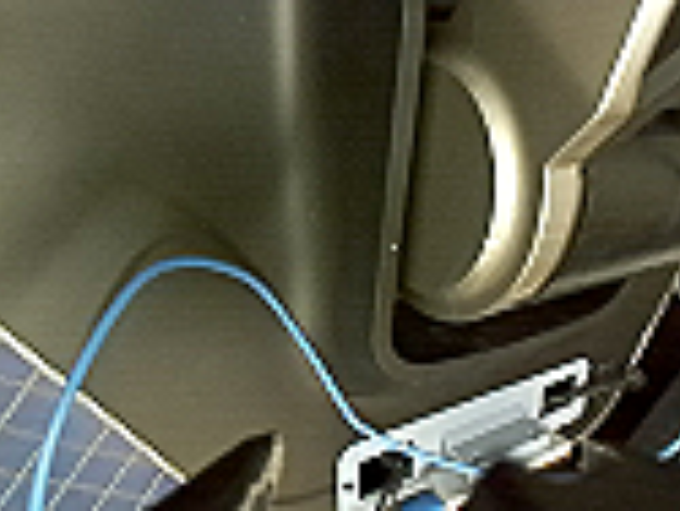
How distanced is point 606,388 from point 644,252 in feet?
0.694

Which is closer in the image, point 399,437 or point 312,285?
point 312,285

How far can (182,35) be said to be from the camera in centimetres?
18.5

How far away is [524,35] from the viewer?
0.165 metres

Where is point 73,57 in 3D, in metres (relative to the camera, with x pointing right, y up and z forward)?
(-0.093, 0.069, 0.171)

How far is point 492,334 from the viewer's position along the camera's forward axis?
29.4 cm

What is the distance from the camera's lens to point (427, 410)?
30.4cm

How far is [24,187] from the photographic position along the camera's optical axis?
0.173 meters

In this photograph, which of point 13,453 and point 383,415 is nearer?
point 383,415

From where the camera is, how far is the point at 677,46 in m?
0.140

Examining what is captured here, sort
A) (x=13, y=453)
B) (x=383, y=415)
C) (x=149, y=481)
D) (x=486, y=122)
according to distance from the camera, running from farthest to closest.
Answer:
(x=149, y=481)
(x=13, y=453)
(x=383, y=415)
(x=486, y=122)

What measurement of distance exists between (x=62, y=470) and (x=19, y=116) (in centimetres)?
54.7

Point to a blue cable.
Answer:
[193,263]

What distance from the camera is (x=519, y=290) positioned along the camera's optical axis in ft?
0.621

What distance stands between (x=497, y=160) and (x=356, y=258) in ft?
0.259

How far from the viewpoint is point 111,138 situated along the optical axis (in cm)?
18.2

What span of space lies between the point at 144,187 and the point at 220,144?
0.035 metres

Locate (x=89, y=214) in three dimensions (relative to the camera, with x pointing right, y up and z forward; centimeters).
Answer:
(-9.5, 1.5, 18.5)
